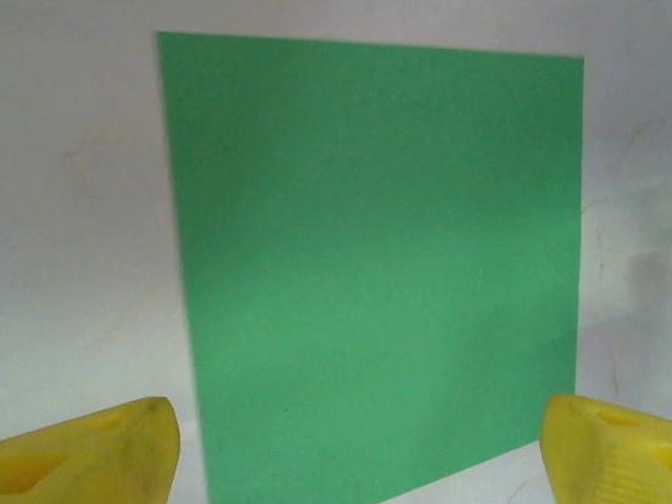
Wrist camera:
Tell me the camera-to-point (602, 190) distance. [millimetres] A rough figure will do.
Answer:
Approximately 245 mm
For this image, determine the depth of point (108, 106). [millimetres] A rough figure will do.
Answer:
Approximately 150 mm
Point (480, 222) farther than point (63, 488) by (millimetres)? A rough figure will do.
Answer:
Approximately 152 mm
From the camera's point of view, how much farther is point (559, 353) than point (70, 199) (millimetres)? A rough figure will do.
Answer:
Approximately 100 mm
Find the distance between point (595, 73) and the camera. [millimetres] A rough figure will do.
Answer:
Approximately 231 mm
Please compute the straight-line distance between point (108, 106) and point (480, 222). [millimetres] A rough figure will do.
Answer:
Approximately 155 mm
